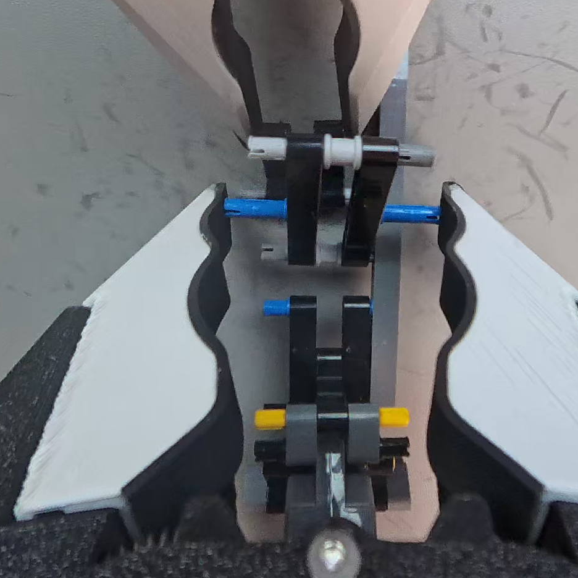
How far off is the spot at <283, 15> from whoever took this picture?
143 mm
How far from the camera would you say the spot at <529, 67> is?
142 mm
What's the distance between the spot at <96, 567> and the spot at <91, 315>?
46 mm
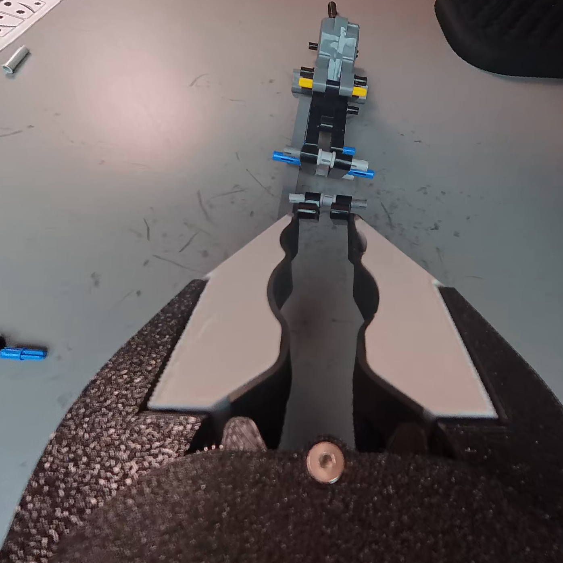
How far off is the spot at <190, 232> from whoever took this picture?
192 mm
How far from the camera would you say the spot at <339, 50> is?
177 mm
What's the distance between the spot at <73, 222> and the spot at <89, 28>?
170 mm
